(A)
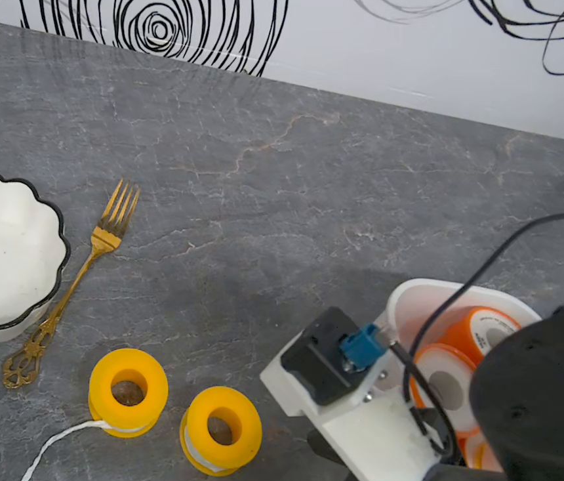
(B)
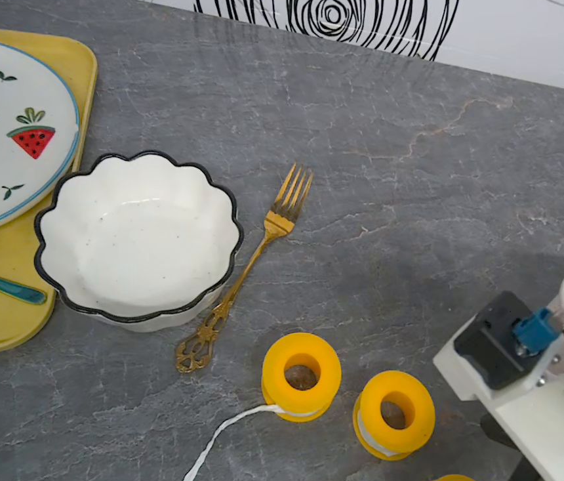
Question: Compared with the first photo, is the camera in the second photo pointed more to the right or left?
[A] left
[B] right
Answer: [A]

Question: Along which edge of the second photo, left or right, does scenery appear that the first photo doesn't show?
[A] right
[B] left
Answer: [B]

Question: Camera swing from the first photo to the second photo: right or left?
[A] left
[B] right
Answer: [A]

